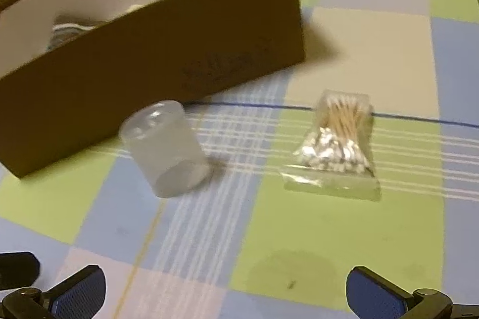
Input: For moving the brown open box at <138, 56> to the frosted plastic cup at <167, 150>, state the direction in the image: up or down.
Output: Down.
Input: Does the brown open box at <138, 56> have to shift right or left so it's in the horizontal middle of the photo?
Output: Right.
Input: Is the frosted plastic cup at <167, 150> skinnier than 3 centimeters? True or false?
Output: False.
